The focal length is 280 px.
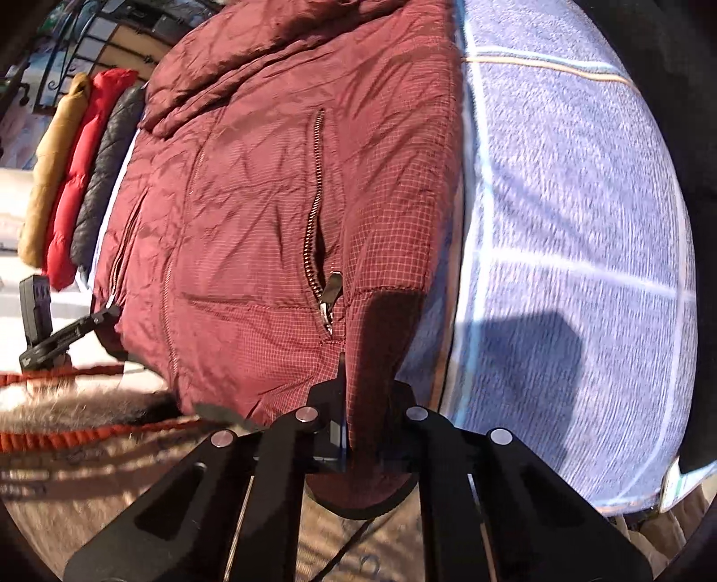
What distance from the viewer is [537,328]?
0.410 feet

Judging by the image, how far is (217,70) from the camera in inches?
8.48

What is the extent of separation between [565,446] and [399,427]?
4.93 inches

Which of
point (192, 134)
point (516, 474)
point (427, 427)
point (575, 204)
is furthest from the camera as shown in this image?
point (192, 134)

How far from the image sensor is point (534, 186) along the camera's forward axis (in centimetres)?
12.6

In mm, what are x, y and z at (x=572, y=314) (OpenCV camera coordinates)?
(116, 14, 117)

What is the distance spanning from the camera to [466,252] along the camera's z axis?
142mm

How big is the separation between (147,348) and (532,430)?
0.362 metres

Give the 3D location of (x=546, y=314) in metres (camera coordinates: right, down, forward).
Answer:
(0.100, 0.014, 0.123)

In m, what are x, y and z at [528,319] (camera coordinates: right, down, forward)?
(0.090, 0.016, 0.127)

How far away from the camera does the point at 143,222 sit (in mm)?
257

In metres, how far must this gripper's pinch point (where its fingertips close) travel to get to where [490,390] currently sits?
0.074

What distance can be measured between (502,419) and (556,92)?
0.703 ft

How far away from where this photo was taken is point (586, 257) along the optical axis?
11.3 cm

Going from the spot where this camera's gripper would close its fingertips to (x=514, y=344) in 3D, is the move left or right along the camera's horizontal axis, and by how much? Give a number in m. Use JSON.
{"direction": "right", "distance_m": 0.083}

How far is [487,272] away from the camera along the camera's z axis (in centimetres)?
13.6

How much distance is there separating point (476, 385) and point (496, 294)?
0.051 meters

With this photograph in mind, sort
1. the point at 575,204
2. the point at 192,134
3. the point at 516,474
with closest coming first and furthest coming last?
1. the point at 516,474
2. the point at 575,204
3. the point at 192,134

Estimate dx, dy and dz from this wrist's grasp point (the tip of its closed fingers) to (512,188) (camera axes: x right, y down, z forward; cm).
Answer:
(8.5, -9.3, 0.2)

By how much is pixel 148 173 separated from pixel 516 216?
1.377 ft

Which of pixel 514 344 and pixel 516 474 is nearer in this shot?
pixel 516 474

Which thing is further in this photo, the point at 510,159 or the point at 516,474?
the point at 510,159

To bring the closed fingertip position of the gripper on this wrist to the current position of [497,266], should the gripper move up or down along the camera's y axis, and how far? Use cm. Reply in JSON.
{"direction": "up", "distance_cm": 4.8}

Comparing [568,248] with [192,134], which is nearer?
[568,248]

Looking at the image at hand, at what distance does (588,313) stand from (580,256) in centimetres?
3.1

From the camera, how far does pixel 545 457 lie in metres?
0.114

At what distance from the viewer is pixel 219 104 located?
0.248m
